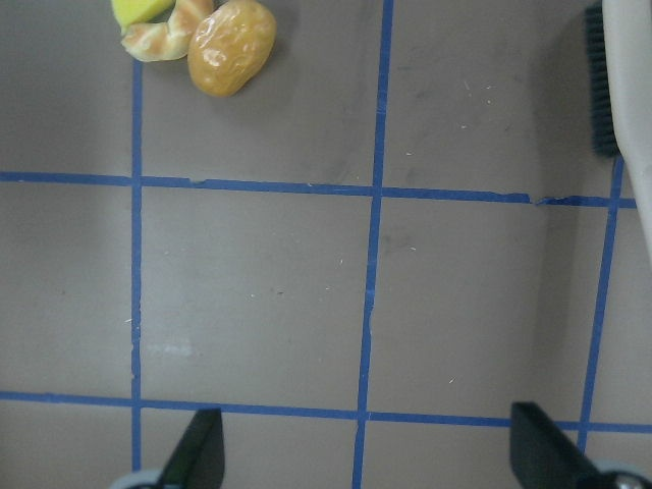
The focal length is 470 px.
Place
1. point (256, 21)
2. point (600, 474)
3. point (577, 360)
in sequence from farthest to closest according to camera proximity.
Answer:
point (577, 360), point (256, 21), point (600, 474)

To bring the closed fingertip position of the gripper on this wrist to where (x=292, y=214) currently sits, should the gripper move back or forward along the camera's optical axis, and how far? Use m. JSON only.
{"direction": "forward", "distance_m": 0.319}

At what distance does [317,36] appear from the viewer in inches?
17.98

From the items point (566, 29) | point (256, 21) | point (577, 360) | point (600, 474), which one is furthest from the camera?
point (577, 360)

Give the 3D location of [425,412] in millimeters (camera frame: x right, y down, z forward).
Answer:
(105, 177, 505)

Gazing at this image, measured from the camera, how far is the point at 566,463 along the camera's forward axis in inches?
4.37

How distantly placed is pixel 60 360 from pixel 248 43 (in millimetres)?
383

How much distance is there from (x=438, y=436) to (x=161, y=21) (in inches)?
20.06

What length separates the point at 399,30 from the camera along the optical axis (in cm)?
45.2

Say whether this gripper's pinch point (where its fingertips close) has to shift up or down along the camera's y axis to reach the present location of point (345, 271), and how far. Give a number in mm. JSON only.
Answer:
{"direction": "up", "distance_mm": 32}

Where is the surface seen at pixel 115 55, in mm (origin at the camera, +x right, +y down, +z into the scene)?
(-209, -188, 465)

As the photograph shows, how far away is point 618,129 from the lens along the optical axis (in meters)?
0.413

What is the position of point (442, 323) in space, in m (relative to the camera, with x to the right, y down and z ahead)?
(0.119, 0.080, 0.490)

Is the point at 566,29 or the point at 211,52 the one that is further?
the point at 566,29

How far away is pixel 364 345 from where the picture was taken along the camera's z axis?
0.496 m

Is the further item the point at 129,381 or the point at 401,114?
the point at 129,381

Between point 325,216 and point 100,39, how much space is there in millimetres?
282

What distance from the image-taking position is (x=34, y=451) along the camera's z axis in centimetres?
52.4

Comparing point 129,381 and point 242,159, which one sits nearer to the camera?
point 242,159

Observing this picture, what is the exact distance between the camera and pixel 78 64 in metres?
0.466

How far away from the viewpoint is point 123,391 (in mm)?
511

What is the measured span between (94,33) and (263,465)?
1.576 ft

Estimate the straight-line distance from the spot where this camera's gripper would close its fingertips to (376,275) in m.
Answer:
0.328

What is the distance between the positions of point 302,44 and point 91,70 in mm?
211

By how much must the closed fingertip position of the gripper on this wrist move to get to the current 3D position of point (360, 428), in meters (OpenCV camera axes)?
(0.023, 0.139, 0.349)

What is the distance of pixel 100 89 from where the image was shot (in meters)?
0.469

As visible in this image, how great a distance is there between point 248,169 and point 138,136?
115 mm
